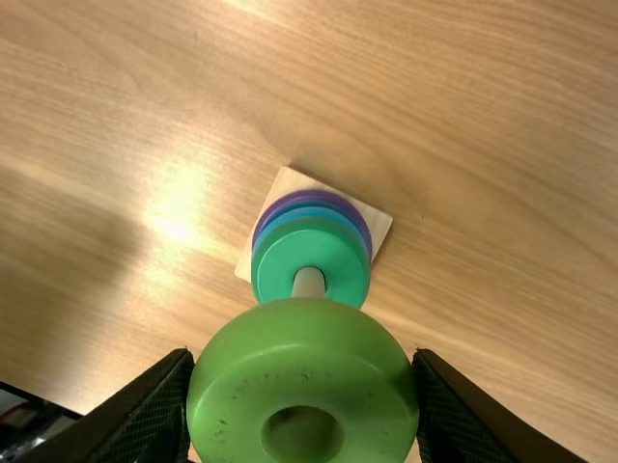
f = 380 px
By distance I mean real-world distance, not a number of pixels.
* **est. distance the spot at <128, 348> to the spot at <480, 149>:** 306 mm
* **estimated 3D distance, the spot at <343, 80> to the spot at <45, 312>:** 290 mm
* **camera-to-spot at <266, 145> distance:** 266 mm
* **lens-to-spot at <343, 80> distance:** 256 mm
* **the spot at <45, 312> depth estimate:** 296 mm
